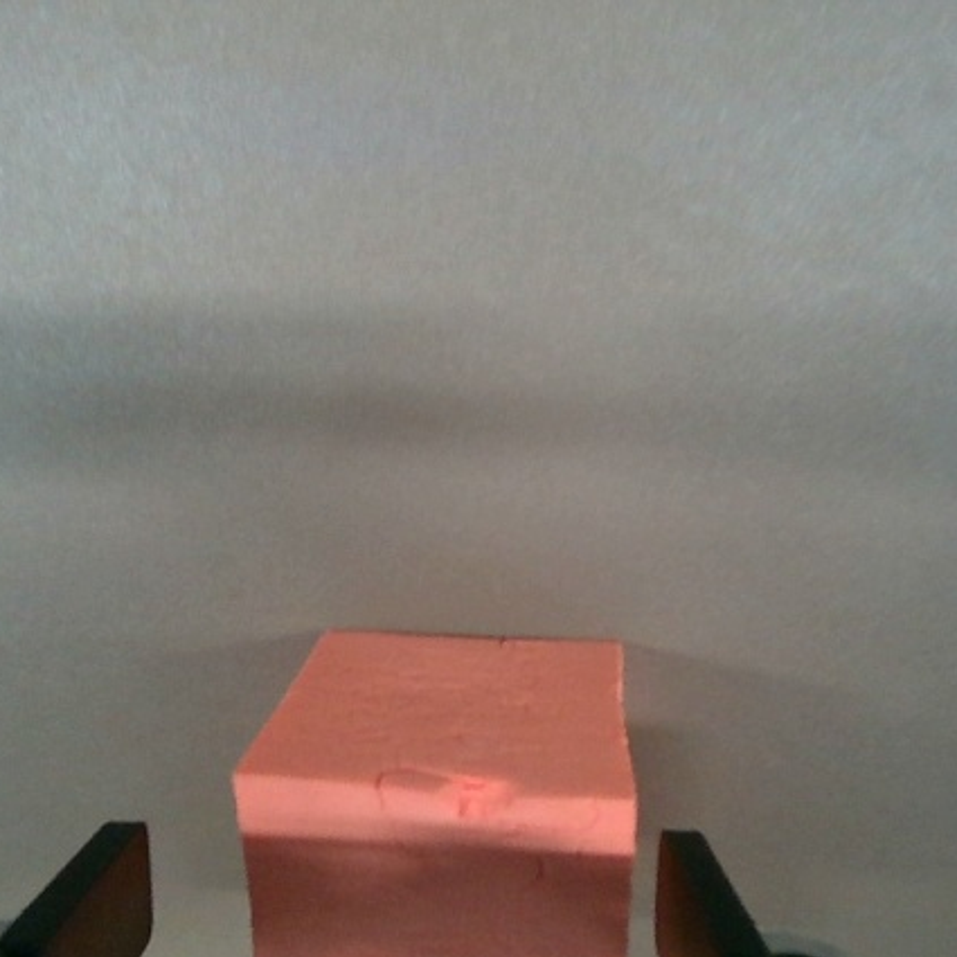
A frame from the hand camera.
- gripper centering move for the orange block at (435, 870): Right 0.007 meters, up 0.019 meters
